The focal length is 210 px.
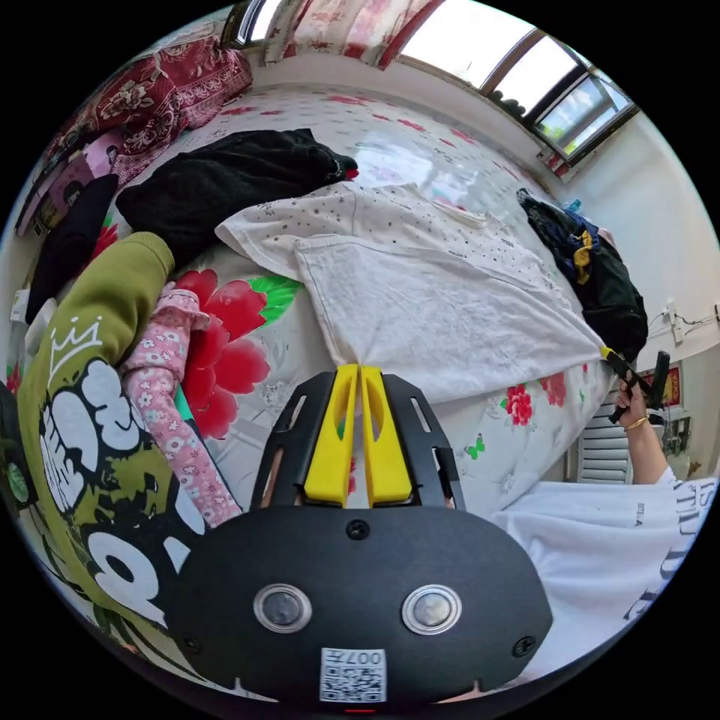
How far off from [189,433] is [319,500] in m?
0.19

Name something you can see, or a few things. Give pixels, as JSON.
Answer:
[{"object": "white short-sleeve shirt", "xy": [420, 299]}, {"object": "black garment", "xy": [217, 181]}]

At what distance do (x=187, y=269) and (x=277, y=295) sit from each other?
16.6 cm

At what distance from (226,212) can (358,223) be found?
8.81 inches

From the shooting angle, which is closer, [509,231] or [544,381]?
[544,381]

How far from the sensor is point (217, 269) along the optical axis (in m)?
0.26

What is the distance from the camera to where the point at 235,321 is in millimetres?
251

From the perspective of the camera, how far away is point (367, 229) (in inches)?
13.07

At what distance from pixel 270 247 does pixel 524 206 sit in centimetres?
118.1

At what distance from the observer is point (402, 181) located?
0.44 m

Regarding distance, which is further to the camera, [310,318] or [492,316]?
[492,316]

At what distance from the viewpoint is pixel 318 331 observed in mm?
281

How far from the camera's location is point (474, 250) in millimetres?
430

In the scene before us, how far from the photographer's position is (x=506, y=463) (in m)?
0.32

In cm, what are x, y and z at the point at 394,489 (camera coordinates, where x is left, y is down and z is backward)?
(-1.0, 4.1, -6.3)

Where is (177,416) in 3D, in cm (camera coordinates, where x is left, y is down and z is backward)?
(17.8, 4.9, -15.1)

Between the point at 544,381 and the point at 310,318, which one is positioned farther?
the point at 544,381

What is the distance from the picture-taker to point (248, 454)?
0.22m
